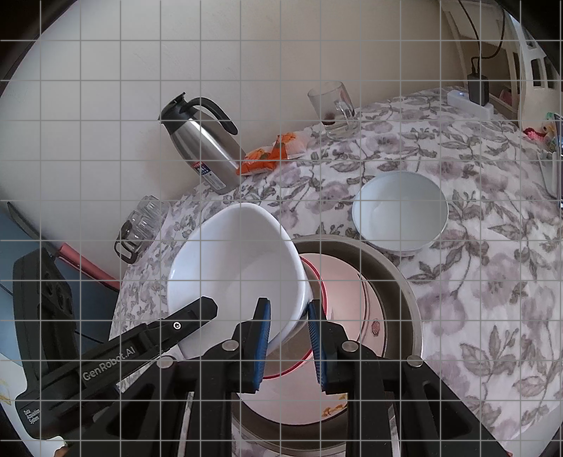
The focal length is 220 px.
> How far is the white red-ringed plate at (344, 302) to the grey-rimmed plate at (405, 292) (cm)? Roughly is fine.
6 cm
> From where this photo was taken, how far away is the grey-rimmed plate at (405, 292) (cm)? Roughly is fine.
16 cm
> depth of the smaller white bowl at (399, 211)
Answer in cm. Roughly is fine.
24 cm
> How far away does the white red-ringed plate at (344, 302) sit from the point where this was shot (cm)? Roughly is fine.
20 cm
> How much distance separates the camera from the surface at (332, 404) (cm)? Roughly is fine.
15 cm
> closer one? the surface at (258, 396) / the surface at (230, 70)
the surface at (258, 396)
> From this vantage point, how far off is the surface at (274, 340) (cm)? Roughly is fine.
11 cm
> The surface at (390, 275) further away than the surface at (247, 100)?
no
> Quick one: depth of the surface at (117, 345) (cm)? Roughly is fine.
7 cm
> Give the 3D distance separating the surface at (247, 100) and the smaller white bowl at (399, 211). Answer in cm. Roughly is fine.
48 cm
